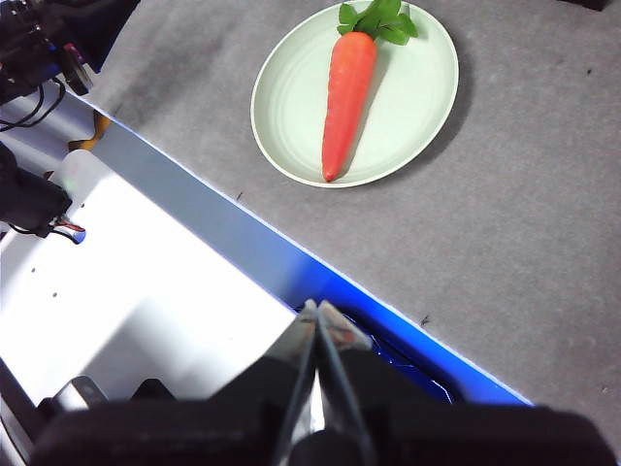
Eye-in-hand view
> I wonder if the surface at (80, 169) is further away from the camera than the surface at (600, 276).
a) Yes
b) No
a) Yes
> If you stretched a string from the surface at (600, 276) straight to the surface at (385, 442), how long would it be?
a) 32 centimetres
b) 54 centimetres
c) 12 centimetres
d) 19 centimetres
a) 32 centimetres
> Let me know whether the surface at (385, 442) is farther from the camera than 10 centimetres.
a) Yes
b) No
b) No
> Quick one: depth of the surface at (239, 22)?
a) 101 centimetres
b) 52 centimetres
b) 52 centimetres
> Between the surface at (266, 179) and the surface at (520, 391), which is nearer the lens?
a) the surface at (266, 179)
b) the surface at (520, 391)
b) the surface at (520, 391)
